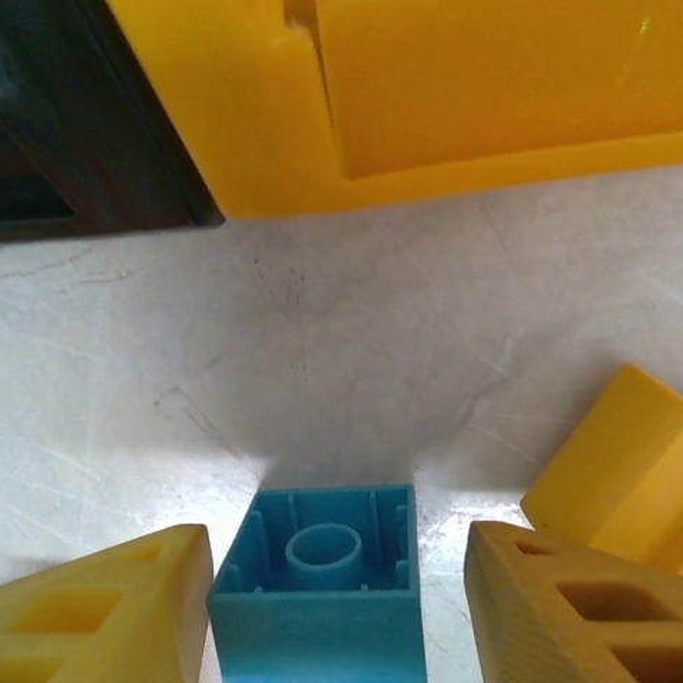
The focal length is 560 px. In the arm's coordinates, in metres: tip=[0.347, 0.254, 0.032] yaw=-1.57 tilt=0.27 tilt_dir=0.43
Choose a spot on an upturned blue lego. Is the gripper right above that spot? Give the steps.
Upturned blue lego: at (322, 599)
Spot straight below the gripper: (336, 554)
Gap right in the image ≈ 0.000 m
Gap up in the image ≈ 0.002 m
Image right, in the arm's axes = (cos(yaw), sin(yaw)) = (cos(-1.57), sin(-1.57)) = (0.001, -1.000)
Image up, in the arm's axes = (-sin(yaw), cos(yaw)) = (1.000, 0.001)
Move = gap right * image right + gap up * image up = 0.000 * (0.001, -1.000) + 0.002 * (1.000, 0.001) = (0.002, 0.000) m
New position = tip + move = (0.347, 0.254) + (0.002, 0.000) = (0.349, 0.254) m
Length of the move = sqrt(0.002^2 + 0.000^2) = 0.002 m
Lined up (within 0.02 m)? 0.002 < 0.02, so yes
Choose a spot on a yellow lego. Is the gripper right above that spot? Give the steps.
Yellow lego: at (655, 471)
Spot straight below the gripper: (336, 554)
Gap right in the image ≈ 0.048 m
Gap up in the image ≈ 0.018 m
Image right, in the arm's axes = (cos(yaw), sin(yaw)) = (cos(-1.57), sin(-1.57)) = (0.001, -1.000)
Image up, in the arm's axes = (-sin(yaw), cos(yaw)) = (1.000, 0.001)
Move = gap right * image right + gap up * image up = 0.048 * (0.001, -1.000) + 0.018 * (1.000, 0.001) = (0.018, -0.048) m
New position = tip + move = (0.347, 0.254) + (0.018, -0.048) = (0.365, 0.206) m
Length of the move = sqrt(0.018^2 + (-0.048)^2) = 0.051 m
Lined up (within 0.02 m)? 0.051 >= 0.02, so no
